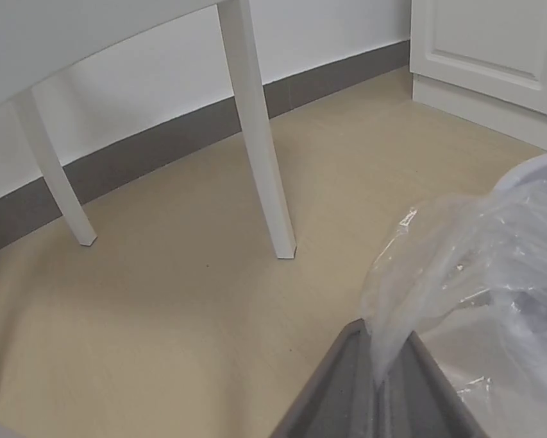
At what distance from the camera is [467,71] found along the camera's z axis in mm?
593

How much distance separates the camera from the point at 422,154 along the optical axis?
61.6 centimetres

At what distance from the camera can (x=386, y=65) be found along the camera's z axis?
3.113ft

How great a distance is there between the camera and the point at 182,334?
1.433ft

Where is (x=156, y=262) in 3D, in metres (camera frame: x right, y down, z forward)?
(-0.187, 0.071, 0.541)

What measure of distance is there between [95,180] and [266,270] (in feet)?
1.421

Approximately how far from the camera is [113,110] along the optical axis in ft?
2.087

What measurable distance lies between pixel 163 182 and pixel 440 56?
68.7 cm

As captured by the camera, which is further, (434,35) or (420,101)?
(420,101)

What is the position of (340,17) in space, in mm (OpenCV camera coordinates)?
(159, -542, 779)

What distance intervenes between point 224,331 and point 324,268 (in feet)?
0.514

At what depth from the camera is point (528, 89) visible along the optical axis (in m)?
0.492

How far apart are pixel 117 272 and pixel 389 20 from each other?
3.195ft

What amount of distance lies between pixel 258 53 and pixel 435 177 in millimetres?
495

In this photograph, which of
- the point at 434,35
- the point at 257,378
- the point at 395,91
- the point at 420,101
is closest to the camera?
the point at 257,378

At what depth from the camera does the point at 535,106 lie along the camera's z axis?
1.637 ft

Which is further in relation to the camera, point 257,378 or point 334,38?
point 334,38

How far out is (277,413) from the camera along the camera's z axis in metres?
0.340

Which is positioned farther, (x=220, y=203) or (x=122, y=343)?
(x=220, y=203)

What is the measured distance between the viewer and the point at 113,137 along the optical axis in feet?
2.177

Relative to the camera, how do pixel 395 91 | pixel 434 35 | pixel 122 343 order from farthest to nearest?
pixel 395 91 > pixel 434 35 > pixel 122 343

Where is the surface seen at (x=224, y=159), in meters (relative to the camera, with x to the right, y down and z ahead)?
(-0.110, -0.126, 0.732)

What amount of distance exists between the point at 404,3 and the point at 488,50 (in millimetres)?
477
